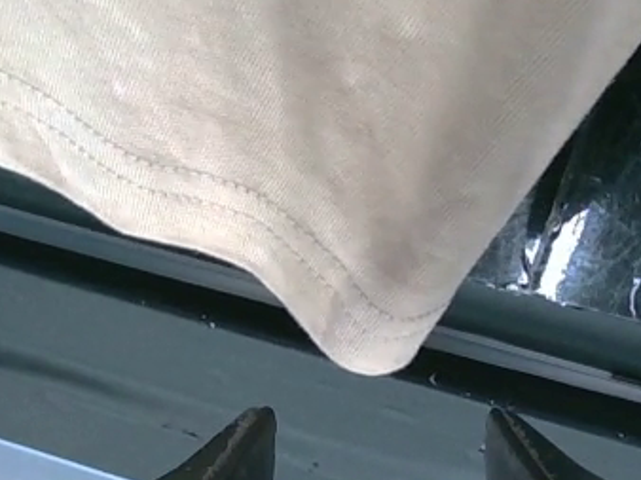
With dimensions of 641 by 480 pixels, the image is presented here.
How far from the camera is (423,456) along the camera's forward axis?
8.48 inches

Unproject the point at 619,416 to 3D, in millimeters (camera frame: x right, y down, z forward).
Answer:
(76, 44, 179)

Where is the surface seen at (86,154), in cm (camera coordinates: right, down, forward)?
(-4.6, -1.7, 15.5)

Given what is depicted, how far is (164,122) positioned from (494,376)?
100 mm

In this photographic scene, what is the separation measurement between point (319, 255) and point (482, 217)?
0.122 ft

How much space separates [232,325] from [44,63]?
0.084 metres

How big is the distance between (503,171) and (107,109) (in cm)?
7.6

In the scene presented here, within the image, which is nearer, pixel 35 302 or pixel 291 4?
pixel 291 4

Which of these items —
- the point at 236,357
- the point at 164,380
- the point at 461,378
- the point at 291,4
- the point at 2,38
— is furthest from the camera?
the point at 164,380

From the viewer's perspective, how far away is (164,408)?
250 mm

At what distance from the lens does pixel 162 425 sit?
0.258 meters

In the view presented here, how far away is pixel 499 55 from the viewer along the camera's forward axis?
118mm

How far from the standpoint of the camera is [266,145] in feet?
0.478

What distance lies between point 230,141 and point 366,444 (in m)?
0.115

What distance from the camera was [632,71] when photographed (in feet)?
0.386

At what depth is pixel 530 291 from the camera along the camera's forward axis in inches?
6.22

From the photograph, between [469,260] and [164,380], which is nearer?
[469,260]

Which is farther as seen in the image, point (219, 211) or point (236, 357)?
point (236, 357)

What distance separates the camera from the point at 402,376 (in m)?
0.195

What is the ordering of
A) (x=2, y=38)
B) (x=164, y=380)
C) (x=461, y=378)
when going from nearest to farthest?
(x=2, y=38)
(x=461, y=378)
(x=164, y=380)

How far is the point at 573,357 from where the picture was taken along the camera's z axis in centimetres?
16.9

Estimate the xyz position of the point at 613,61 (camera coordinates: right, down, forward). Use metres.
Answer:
(0.043, -0.026, 0.108)

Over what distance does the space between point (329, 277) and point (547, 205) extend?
46 mm
